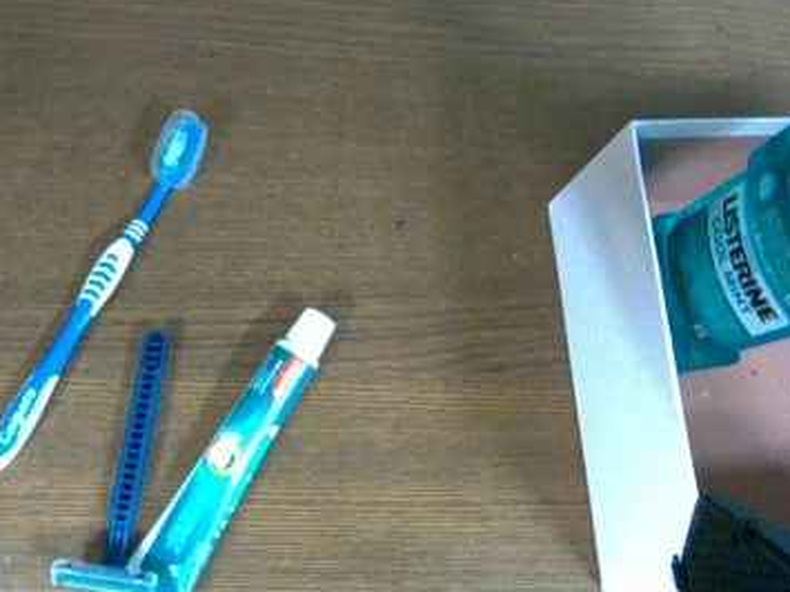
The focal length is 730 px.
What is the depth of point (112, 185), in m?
0.363
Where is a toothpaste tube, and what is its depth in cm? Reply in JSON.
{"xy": [168, 559], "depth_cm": 30.5}
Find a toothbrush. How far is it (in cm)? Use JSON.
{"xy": [176, 156], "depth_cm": 34.7}
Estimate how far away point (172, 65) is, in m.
0.383
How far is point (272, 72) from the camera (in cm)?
38.7
